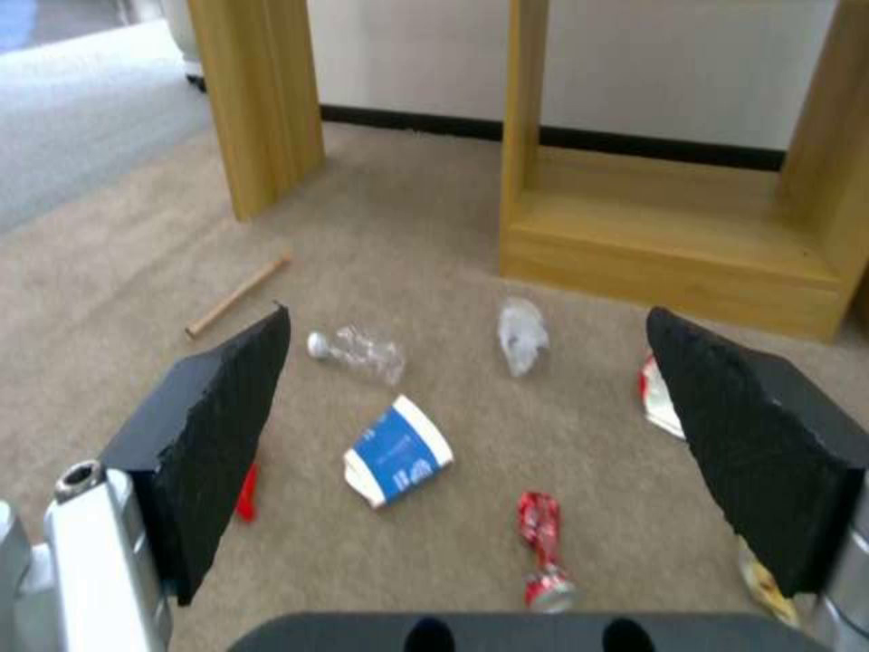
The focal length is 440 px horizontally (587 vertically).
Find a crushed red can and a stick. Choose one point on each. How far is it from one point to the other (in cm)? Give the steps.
Crushed red can: at (550, 594), depth: about 43.7 cm
Stick: at (195, 329), depth: about 79.8 cm
Offset across the image: about 59.6 cm
Depth offset = 79.8 - 43.7 = 36.1 cm
Straight-line distance = sqrt(offset across the image^2 + depth offset^2) = sqrt(59.6^2 + 36.1^2) = 69.7 cm
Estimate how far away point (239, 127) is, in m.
1.04
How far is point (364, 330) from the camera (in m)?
0.80
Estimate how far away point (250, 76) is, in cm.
105.4
